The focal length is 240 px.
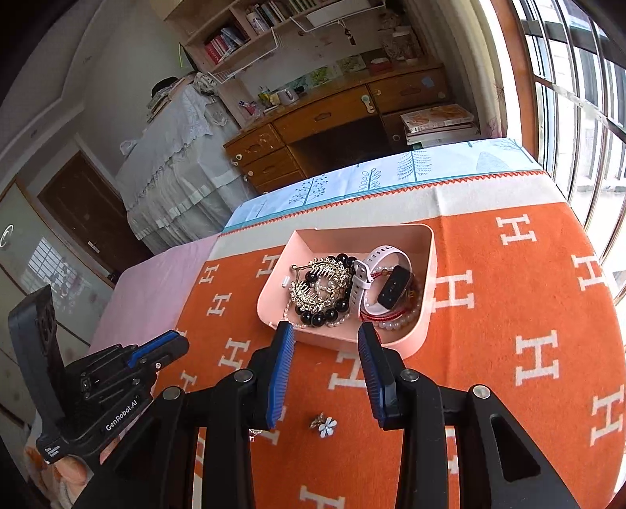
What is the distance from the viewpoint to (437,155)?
0.367m

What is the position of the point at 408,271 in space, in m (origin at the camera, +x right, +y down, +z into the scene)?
(0.092, 0.016, 0.224)

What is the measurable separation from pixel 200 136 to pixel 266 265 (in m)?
1.277

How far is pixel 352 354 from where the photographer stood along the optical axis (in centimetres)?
22.4

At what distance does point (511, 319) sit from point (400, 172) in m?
0.299

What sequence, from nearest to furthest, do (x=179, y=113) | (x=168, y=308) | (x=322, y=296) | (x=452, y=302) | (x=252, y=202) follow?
1. (x=452, y=302)
2. (x=322, y=296)
3. (x=252, y=202)
4. (x=168, y=308)
5. (x=179, y=113)

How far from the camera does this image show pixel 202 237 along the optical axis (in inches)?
67.95

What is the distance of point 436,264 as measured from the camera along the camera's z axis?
0.770 ft

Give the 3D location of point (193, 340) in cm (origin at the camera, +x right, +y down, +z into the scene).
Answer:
(-20.8, 14.3, 36.4)

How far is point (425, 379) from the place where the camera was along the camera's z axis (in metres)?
0.072

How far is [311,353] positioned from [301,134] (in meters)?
1.110

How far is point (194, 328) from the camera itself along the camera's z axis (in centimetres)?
38.3

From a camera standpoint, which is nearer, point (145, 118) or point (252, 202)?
point (252, 202)

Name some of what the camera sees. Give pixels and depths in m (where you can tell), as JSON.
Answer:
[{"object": "pink tray", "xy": [427, 275]}, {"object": "flower earring", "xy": [323, 425], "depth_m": 0.177}, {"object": "gold hair comb", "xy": [320, 285], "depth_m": 0.288}, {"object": "white watch", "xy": [377, 275]}]

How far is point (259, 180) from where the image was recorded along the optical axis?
139.5cm

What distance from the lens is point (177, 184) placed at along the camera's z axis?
141.6 centimetres

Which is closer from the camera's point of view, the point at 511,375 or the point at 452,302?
the point at 511,375

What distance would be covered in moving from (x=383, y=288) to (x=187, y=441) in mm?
219
